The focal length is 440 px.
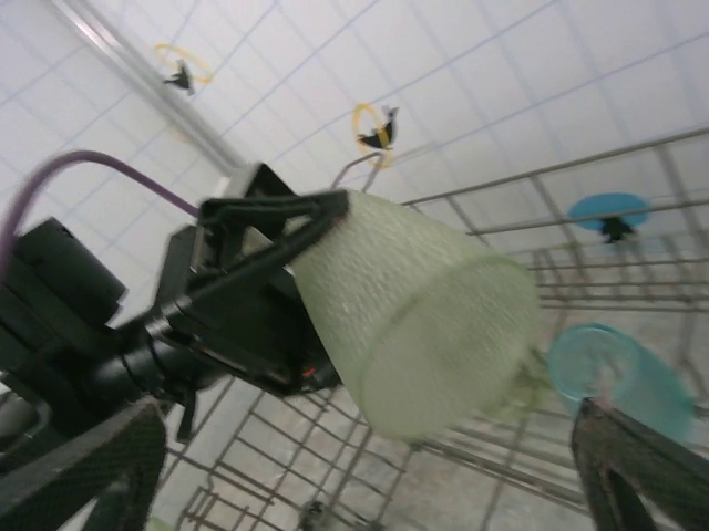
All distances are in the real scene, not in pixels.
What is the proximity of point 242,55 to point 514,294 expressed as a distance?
58.0cm

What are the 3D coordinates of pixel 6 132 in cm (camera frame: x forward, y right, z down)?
(63.3, -52.1, -19.8)

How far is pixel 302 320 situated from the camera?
0.24 metres

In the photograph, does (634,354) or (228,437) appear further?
(228,437)

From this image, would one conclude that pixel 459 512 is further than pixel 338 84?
No

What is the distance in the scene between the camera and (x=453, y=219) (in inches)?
25.82

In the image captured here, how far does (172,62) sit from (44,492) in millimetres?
772

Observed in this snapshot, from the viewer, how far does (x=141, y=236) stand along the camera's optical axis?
0.74 m

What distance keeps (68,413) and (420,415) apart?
193 mm

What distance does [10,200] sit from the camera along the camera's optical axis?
0.63 meters

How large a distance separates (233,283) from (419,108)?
16.72 inches

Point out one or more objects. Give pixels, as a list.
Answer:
- green cup (421,321)

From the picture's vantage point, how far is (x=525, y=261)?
611 mm

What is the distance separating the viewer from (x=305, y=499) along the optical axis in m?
0.55

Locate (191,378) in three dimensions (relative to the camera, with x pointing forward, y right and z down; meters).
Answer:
(0.232, -0.090, 0.061)

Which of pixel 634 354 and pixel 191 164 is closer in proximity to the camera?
pixel 634 354

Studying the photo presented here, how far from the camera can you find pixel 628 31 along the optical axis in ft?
1.19

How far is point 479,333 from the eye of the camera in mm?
188
